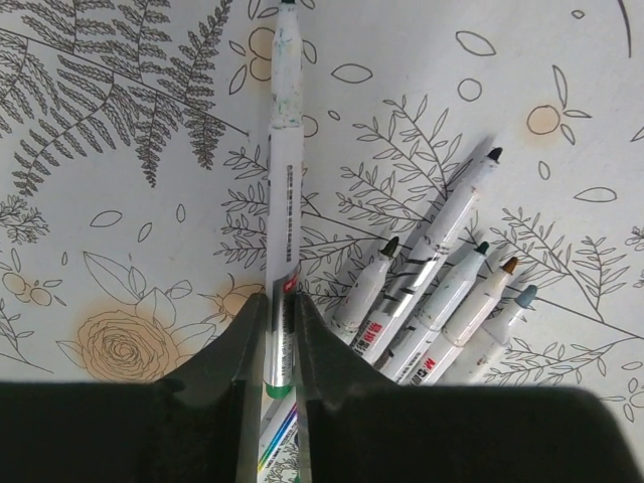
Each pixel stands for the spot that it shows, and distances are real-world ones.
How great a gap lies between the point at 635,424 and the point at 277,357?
14.2cm

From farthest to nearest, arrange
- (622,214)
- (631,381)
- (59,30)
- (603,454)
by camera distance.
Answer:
(631,381) > (622,214) > (59,30) > (603,454)

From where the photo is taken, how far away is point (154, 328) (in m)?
0.159

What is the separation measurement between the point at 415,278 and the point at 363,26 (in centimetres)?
7.6

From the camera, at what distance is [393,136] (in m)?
0.126

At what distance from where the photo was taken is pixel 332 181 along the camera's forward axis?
132mm

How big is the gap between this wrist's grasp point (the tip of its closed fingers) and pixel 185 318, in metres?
0.038

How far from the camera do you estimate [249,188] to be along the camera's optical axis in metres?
0.133

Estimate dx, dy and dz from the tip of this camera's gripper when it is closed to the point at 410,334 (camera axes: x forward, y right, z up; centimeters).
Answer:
(0.1, 4.4, -1.1)

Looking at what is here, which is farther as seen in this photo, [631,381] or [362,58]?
[631,381]

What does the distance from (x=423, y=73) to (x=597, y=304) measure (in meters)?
0.097

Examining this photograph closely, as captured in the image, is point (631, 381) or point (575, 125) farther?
point (631, 381)

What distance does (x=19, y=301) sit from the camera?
0.509 feet

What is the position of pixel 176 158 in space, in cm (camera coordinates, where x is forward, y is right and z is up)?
(13.0, -4.5, 2.5)

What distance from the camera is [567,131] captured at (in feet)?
0.408

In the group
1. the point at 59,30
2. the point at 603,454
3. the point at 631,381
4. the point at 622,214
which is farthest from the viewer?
the point at 631,381

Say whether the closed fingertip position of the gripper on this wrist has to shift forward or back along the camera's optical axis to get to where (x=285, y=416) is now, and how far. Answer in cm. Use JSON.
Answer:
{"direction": "forward", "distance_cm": 2.2}

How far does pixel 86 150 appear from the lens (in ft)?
0.423

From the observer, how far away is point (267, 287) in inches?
5.46

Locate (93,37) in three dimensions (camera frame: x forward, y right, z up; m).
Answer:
(0.115, -0.063, 0.057)

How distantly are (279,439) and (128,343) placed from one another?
2.85 inches

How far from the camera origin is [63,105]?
0.123 meters

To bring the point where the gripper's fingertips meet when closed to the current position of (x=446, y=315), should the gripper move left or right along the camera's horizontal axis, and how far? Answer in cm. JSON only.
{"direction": "right", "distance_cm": 5.5}

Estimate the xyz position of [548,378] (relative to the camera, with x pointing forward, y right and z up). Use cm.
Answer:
(16.4, 8.3, -5.0)

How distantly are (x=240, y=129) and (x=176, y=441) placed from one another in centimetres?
10.5

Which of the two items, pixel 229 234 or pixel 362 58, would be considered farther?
pixel 229 234

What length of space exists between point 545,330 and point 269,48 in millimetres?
129
